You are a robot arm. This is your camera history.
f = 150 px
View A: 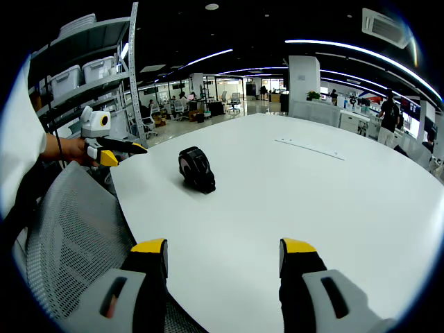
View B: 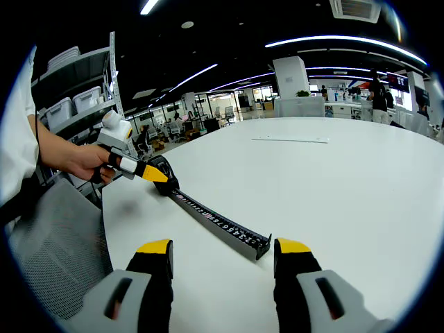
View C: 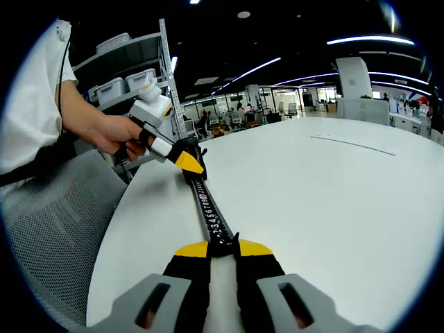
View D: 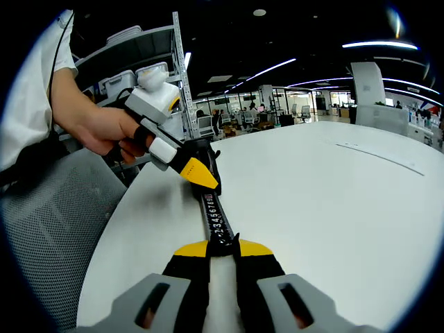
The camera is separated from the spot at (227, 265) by 0.106 m.
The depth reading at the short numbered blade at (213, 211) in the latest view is 0.161 m.
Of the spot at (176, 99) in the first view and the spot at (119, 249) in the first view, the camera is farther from the spot at (176, 99) in the first view.
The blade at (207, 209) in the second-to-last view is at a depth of 0.171 m.
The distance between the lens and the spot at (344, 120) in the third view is 0.640 m.
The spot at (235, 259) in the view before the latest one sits 0.109 m from the camera.
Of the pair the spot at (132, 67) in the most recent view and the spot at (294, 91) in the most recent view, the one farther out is the spot at (294, 91) in the most recent view.
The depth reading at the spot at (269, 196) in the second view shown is 0.234 m.
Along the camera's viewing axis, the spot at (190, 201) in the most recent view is 0.218 m out.
